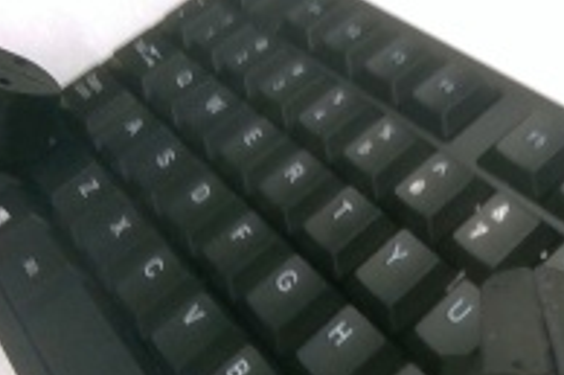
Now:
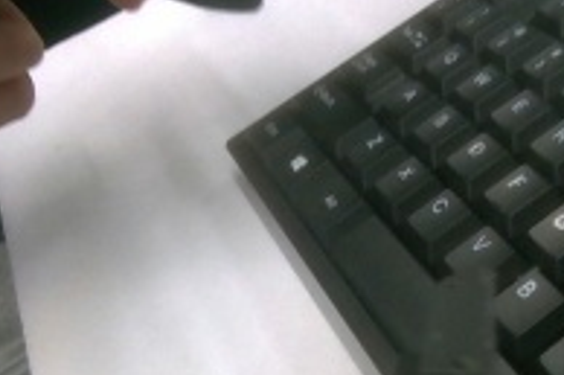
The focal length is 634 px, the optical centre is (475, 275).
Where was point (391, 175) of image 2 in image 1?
[103, 230]
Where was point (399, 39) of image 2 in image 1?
[131, 56]
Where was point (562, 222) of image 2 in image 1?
[284, 282]
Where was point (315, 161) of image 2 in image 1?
[18, 215]
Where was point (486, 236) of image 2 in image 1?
[200, 305]
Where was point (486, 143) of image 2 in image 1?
[212, 185]
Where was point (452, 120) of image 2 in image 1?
[178, 157]
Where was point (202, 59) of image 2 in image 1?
out of view
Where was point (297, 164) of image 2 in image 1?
out of view
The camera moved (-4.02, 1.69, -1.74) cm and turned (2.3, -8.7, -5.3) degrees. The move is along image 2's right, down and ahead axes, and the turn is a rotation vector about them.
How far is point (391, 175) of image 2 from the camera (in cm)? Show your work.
Match in image 1: (103, 230)
Lens distortion: small
With the camera's turn undone = (103, 230) rotated by (-2.3, 8.7, 5.3) degrees = (227, 230)
Disparity in x = 227 - 391 = -164 px
Pixels from centre = 227 - 475 = -248 px
Depth = (focal length * move right - pixels from centre * move ahead) / disparity = (634 * (-4.02) - (-248) * (-1.74)) / (-164) = (-2548.68 - 431.52) / (-164) = -2980.2 / (-164) = 18.2 cm
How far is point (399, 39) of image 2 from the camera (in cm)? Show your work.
Match in image 1: (131, 56)
Lens distortion: small
With the camera's turn undone = (131, 56) rotated by (-2.3, 8.7, 5.3) degrees = (269, 73)
Disparity in x = 269 - 399 = -130 px
Pixels from centre = 269 - 475 = -206 px
Depth = (focal length * move right - pixels from centre * move ahead) / disparity = (634 * (-4.02) - (-206) * (-1.74)) / (-130) = (-2548.68 - 358.44) / (-130) = -2907.12 / (-130) = 22.4 cm
